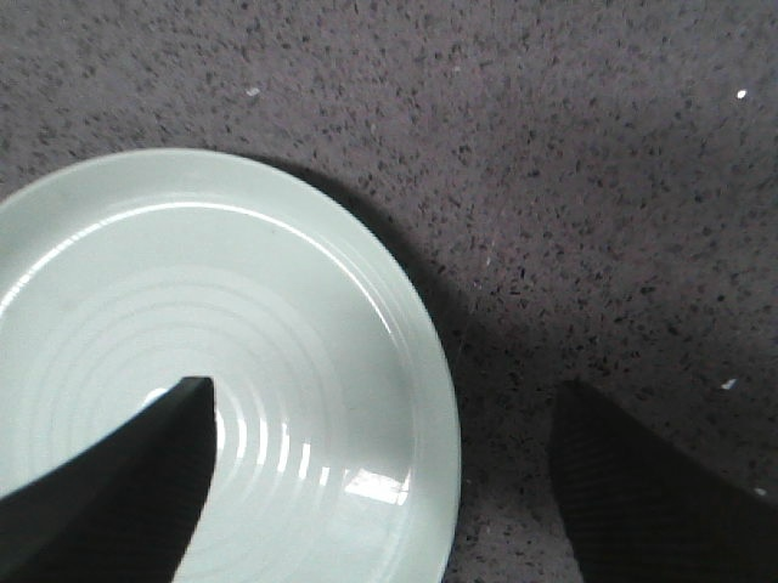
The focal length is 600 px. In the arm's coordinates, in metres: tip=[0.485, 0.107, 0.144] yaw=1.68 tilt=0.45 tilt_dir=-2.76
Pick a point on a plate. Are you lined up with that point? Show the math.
Plate: pixel (158, 266)
Where the gripper would land: (411, 379)
Offset right in the picture ≈ -0.089 m
Offset up in the picture ≈ 0.036 m
Picture right, in the arm's axes = (cos(yaw), sin(yaw)) = (cos(1.68), sin(1.68)) = (-0.109, 0.994)
Picture up, in the arm's axes = (-sin(yaw), cos(yaw)) = (-0.994, -0.109)
Move = offset right × picture right + offset up × picture up = -0.089 × (-0.109, 0.994) + 0.036 × (-0.994, -0.109) = (-0.026, -0.092) m
New position = tip + move = (0.485, 0.107) + (-0.026, -0.092) = (0.459, 0.015) m
Distance to move = √((-0.026)² + (-0.092)²) = 0.096 m
Lined up (within 0.02 m)? 0.096 ≥ 0.02, so no
